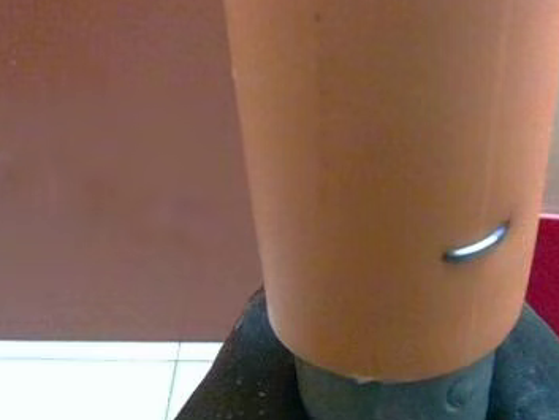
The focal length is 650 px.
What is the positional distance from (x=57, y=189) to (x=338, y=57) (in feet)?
2.850

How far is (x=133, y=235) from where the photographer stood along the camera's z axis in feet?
2.990

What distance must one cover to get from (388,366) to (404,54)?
0.027 m

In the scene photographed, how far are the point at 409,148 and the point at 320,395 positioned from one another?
0.025m

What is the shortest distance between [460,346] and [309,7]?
0.107 feet

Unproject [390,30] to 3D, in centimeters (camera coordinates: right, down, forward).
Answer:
(1.0, -1.5, 5.6)

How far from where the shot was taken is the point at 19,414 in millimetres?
947

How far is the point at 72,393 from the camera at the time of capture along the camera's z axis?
38.26 inches

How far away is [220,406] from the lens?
0.064 meters

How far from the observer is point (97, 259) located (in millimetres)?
941

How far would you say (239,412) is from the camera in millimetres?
63

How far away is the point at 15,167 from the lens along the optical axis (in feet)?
2.830

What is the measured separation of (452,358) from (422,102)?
0.023 meters

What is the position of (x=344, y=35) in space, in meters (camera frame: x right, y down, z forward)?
(0.006, -0.015, 0.057)

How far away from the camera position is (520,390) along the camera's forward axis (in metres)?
0.063

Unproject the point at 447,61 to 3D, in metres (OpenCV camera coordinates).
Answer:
(0.015, -0.013, 0.057)

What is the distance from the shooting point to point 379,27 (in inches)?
2.21

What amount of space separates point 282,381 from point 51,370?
40.51 inches
